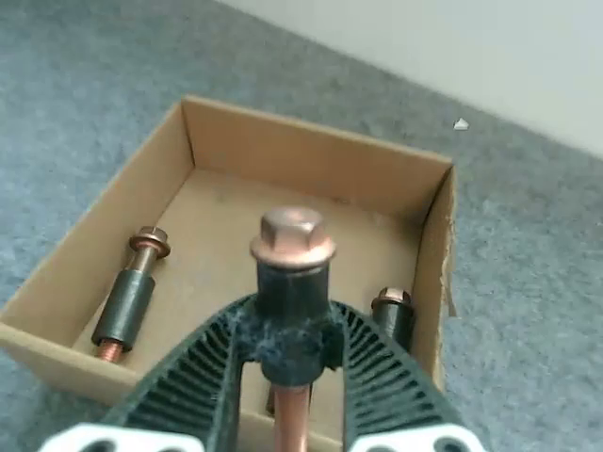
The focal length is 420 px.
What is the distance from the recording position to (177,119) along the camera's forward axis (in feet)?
0.78

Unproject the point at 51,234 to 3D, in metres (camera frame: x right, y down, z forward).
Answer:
(-0.146, 0.004, 0.238)

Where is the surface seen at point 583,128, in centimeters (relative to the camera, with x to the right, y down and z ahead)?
(20.0, -7.2, 31.4)

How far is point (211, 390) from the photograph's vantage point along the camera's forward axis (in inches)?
3.37

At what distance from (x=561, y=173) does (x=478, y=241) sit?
3.94 inches

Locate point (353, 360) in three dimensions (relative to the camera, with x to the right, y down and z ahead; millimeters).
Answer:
(9, 30, 96)

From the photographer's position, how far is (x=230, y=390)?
0.09 metres

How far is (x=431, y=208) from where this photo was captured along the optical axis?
245 mm

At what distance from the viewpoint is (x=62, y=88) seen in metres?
0.32

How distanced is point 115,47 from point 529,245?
36.0cm

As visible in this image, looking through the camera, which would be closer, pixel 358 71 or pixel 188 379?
pixel 188 379

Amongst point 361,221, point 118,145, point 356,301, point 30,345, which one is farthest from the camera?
point 118,145

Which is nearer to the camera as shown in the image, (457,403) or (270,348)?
(270,348)

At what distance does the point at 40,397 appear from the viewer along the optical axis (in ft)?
0.60

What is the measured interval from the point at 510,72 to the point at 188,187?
248 mm

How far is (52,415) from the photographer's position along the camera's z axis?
0.18m

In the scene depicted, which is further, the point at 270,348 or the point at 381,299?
the point at 381,299

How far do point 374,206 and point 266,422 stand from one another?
0.504ft

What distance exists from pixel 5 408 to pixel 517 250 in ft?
0.89

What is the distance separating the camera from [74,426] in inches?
6.96

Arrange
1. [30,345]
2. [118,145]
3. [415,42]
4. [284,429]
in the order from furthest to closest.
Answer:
[415,42], [118,145], [30,345], [284,429]

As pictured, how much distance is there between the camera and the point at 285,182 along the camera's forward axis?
0.26m

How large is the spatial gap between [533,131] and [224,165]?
239mm
